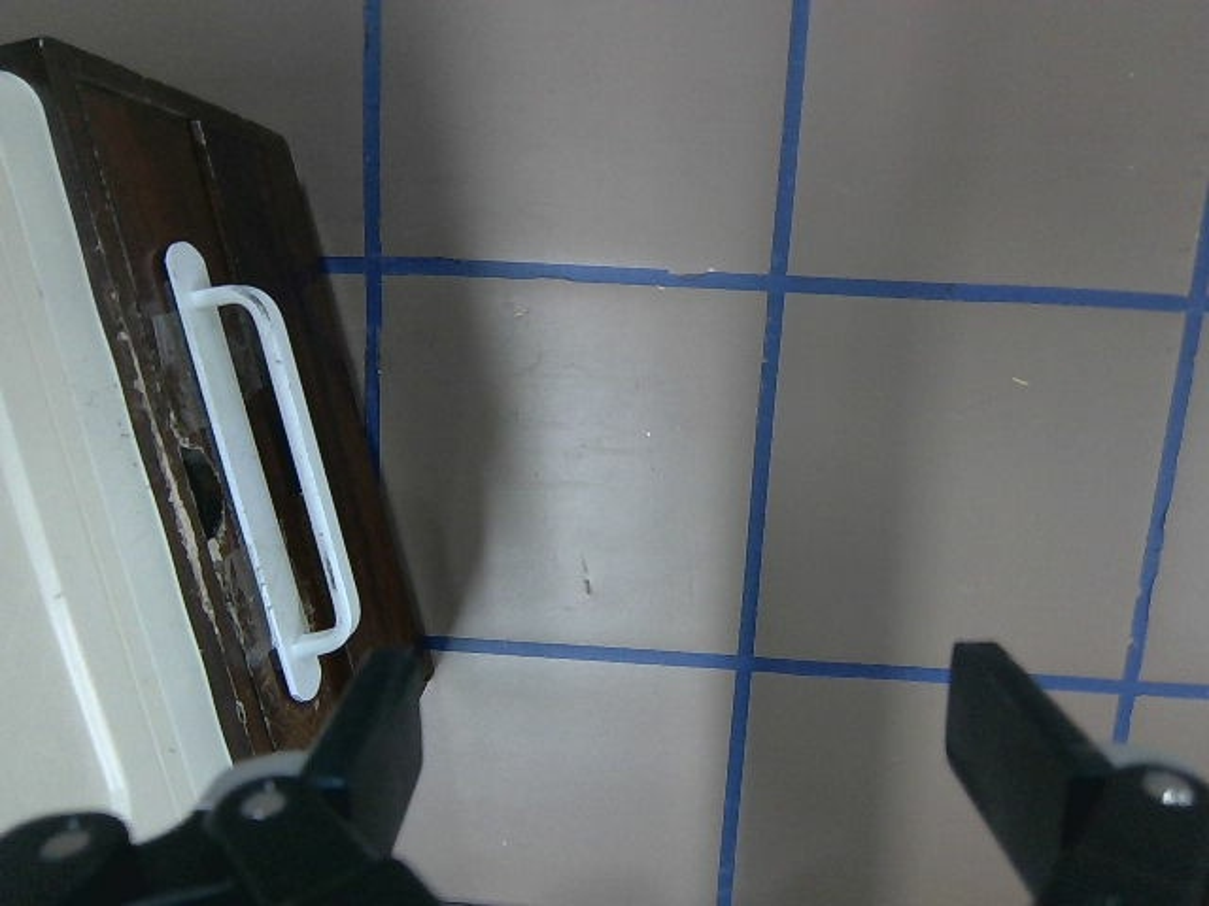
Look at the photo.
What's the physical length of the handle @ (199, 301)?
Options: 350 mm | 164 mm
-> 164 mm
